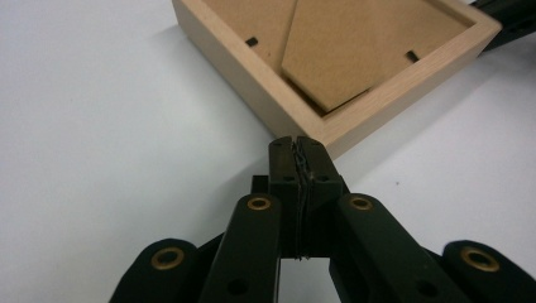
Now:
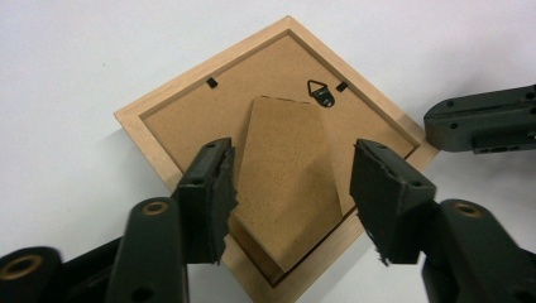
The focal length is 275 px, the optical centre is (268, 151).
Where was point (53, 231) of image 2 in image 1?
[56, 118]
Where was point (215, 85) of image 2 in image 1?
out of view
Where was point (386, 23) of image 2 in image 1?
out of view
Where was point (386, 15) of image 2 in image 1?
out of view
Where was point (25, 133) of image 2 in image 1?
[35, 41]
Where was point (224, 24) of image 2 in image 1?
out of view
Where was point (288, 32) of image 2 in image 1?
out of view
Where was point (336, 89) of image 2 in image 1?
out of view
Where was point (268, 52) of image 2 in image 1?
out of view
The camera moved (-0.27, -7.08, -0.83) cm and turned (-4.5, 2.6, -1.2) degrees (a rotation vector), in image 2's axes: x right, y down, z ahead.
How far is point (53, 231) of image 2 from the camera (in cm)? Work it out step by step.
Same point in image 1: (56, 118)
Lens distortion: small
Corrected for the turn = (56, 118) rotated by (4.5, -2.6, 1.2) degrees = (33, 89)
Shift in y = 89 - 231 = -142 px
Pixels from centre = 89 - 151 = -62 px
Depth = (focal length · move down - pixels from centre · move ahead) / shift = (275 · (-7.08) - (-62) · (-0.83)) / (-142) = (-1947 - 51.46) / (-142) = -1998.46 / (-142) = 14.1 cm
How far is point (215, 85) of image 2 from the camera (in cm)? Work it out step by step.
Same point in image 1: out of view, so can't triangulate
Estimated depth ≈ 15.1 cm
